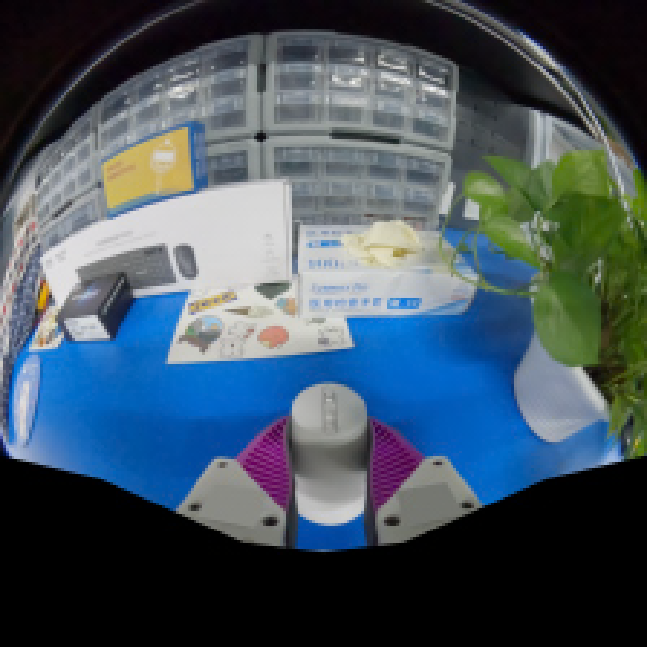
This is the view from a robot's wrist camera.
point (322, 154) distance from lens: 28.4 centimetres
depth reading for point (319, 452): 11.9 centimetres
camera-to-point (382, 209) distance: 35.2 centimetres
